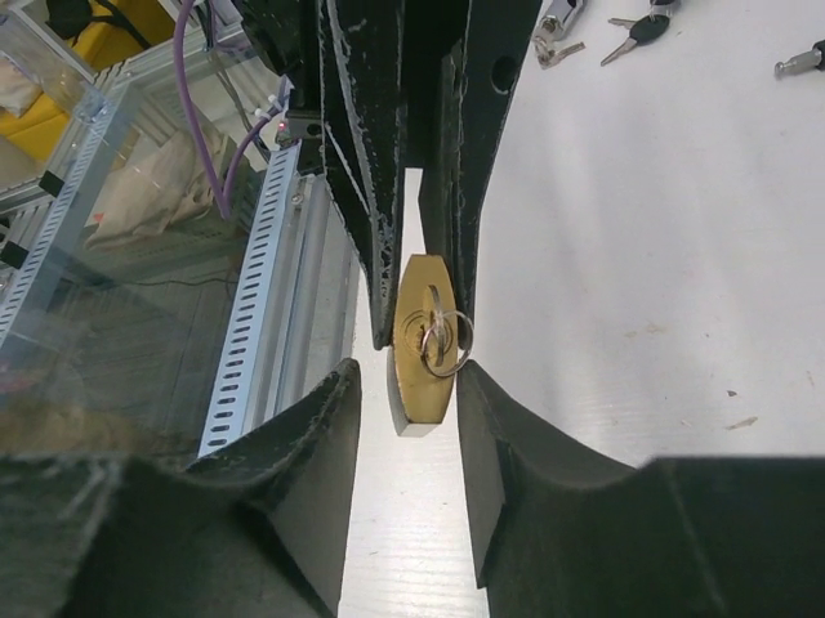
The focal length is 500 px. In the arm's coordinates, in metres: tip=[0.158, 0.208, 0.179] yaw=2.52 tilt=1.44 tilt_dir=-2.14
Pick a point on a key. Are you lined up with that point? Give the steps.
Key: pixel (649, 28)
Where the gripper would land if lowered vertically: (409, 371)
Offset right in the picture ≈ 0.145 m
Offset up in the picture ≈ 0.345 m
Picture right, in the arm's axes = (cos(yaw), sin(yaw)) = (cos(2.52), sin(2.52)) = (-0.813, 0.582)
Picture up, in the arm's axes = (-sin(yaw), cos(yaw)) = (-0.582, -0.813)
Move = offset right × picture right + offset up × picture up = 0.145 × (-0.813, 0.582) + 0.345 × (-0.582, -0.813) = (-0.319, -0.196) m
New position = tip + move = (0.158, 0.208) + (-0.319, -0.196) = (-0.161, 0.012) m
Length of the move = √((-0.319)² + (-0.196)²) = 0.374 m
Lined up (within 0.02 m)? 0.374 ≥ 0.02, so no
